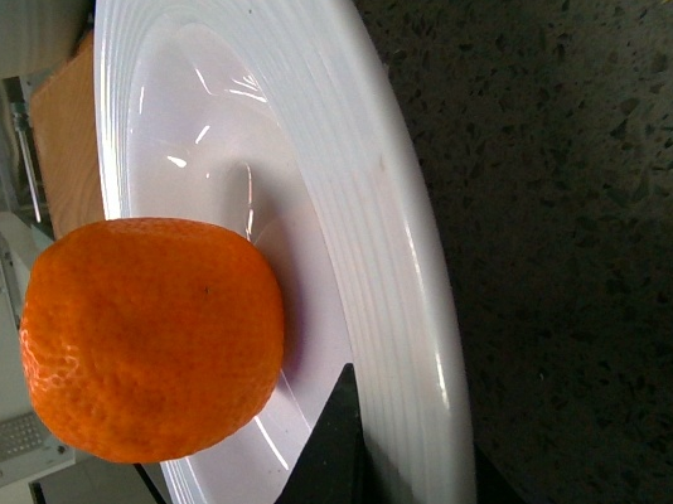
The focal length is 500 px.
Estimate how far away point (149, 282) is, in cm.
12.2
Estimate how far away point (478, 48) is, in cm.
9.4
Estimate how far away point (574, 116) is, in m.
0.082
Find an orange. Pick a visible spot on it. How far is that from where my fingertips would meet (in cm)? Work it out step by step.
Where the fingertips would meet: pixel (362, 379), depth: about 10.0 cm
Orange: pixel (153, 323), depth: about 11.9 cm
Ahead = object depth - fingertip depth = 11.9 - 10.0 = 1.9 cm
Right of the fingertips: about -4.8 cm
Down from the fingertips: about -0.9 cm
Total distance = sqrt(ahead^2 + right^2 + down^2) = sqrt(1.9^2 + (-4.8)^2 + (-0.9)^2) = 5.2 cm
